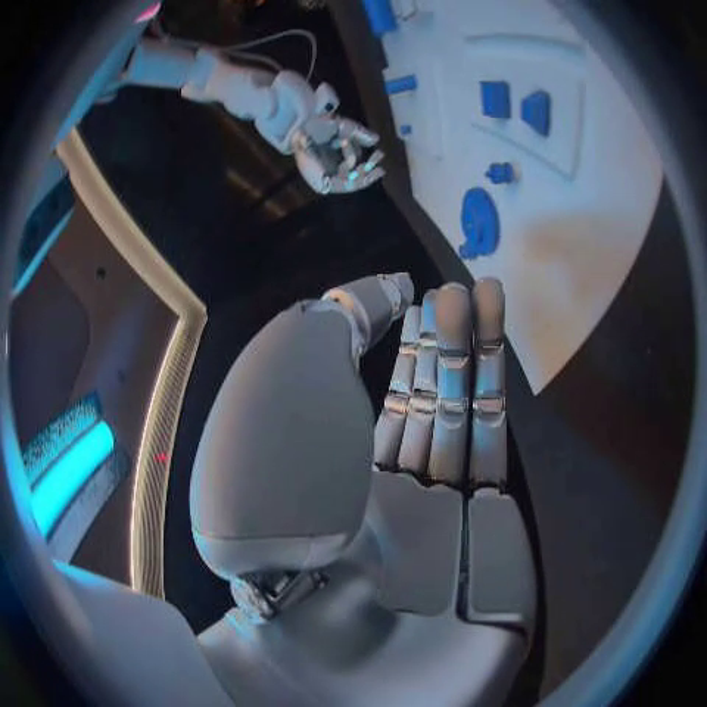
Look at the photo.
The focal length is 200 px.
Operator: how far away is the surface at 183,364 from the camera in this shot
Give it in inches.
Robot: 42.6 inches
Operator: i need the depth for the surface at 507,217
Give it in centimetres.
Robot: 13.1 centimetres
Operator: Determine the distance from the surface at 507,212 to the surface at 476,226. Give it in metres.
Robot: 0.039 metres
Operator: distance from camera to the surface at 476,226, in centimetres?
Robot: 16.6 centimetres
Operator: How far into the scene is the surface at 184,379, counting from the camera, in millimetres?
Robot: 1063 millimetres
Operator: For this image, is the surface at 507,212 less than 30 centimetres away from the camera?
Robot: Yes
